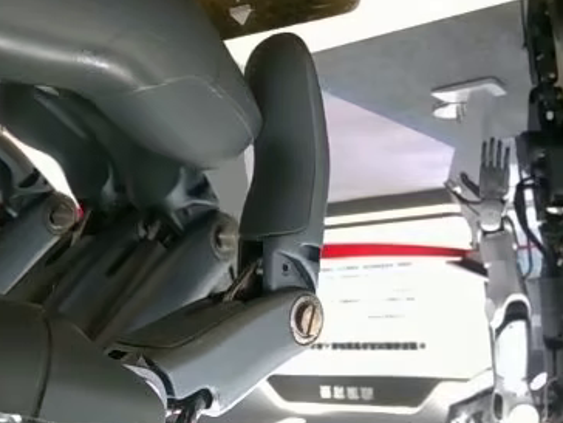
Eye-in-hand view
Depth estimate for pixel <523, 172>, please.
It's about 6.8 ft away.
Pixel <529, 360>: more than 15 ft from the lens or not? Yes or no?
No
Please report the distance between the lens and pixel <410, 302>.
It's 25.7 ft away.
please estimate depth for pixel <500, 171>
About 6.7 ft.
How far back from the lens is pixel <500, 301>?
Maybe 6.4 ft.
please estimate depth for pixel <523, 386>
Around 6.3 ft.
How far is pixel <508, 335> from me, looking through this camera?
Approximately 6.4 ft.
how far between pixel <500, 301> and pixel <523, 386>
I'd say 0.8 ft.
